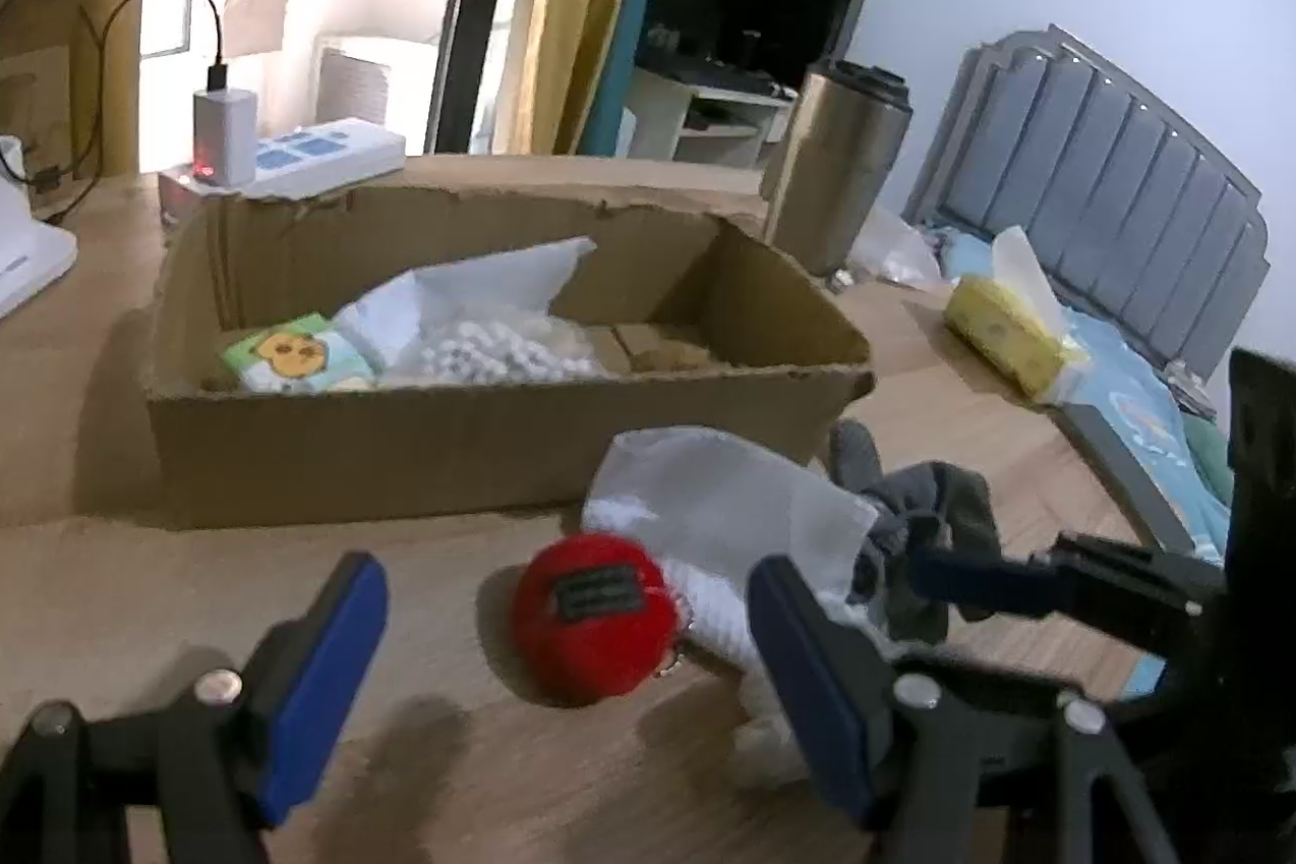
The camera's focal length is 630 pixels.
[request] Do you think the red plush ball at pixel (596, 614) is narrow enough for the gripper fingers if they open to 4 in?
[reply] yep
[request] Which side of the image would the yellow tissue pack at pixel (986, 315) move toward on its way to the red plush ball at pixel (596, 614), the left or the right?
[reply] left
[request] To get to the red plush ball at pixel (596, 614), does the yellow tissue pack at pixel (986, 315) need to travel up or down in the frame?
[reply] down
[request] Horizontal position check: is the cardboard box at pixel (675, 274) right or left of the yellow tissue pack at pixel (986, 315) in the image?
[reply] left
